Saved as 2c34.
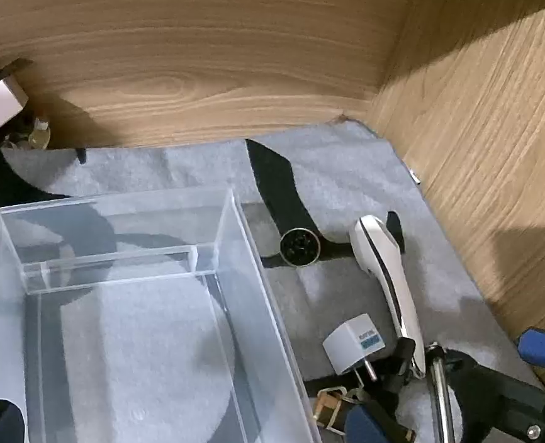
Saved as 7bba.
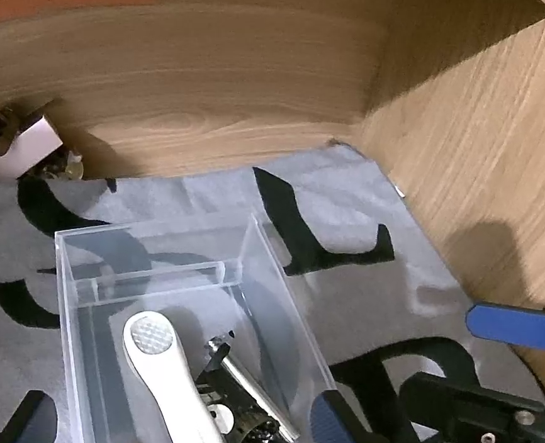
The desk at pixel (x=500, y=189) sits 39.6 centimetres from the camera.
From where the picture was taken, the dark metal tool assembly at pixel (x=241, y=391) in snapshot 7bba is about 26.3 centimetres away.
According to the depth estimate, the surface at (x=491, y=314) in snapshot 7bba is 17.7 centimetres from the camera.
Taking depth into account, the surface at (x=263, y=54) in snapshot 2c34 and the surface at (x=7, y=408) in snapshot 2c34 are 41.9 centimetres apart.
